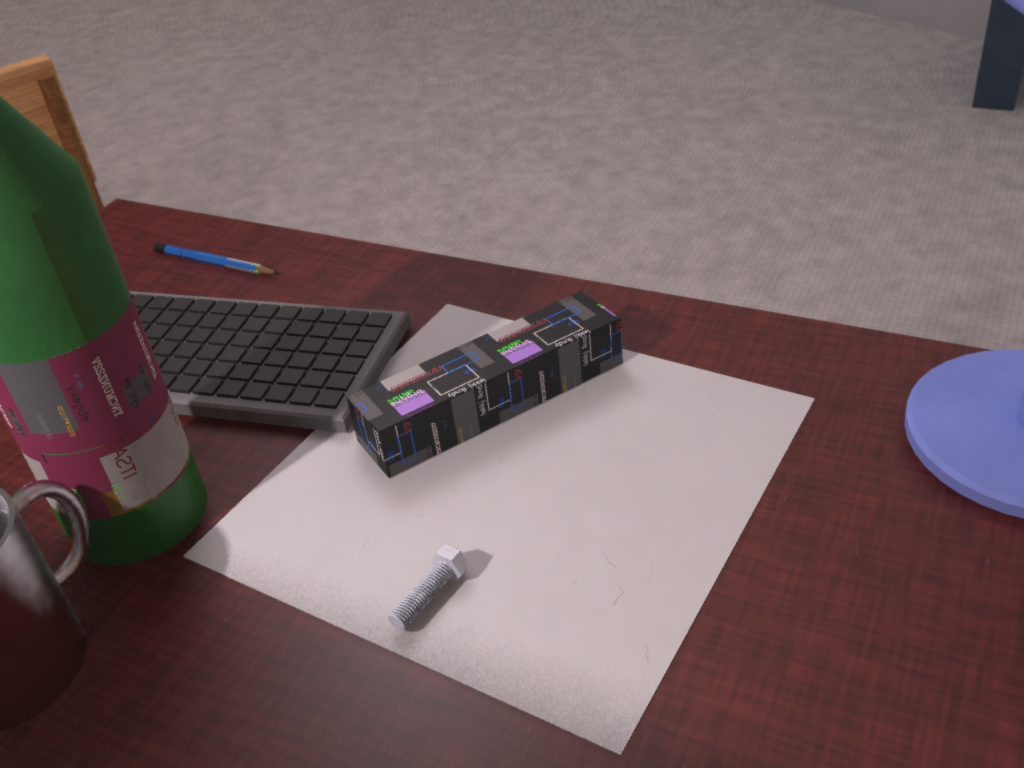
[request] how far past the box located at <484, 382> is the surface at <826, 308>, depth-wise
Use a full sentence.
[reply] The depth gap between the box located at <484, 382> and the farther surface at <826, 308> is 170.3cm.
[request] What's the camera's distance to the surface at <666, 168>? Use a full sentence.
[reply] The z-distance from the camera to the surface at <666, 168> is 298.9cm.
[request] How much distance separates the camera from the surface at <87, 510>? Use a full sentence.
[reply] Seen from the camera, the surface at <87, 510> lies at a depth of 60.2cm.
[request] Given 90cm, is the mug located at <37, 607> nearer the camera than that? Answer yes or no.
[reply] Yes.
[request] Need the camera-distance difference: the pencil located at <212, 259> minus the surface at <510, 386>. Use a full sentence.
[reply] The range offset of the pencil located at <212, 259> beyond the surface at <510, 386> is 21.6cm.
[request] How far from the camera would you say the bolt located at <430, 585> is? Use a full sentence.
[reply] From where the picture was taken, the bolt located at <430, 585> is about 57.4cm away.
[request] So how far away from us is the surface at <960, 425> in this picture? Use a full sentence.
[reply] The z-distance from the camera to the surface at <960, 425> is 63.5cm.
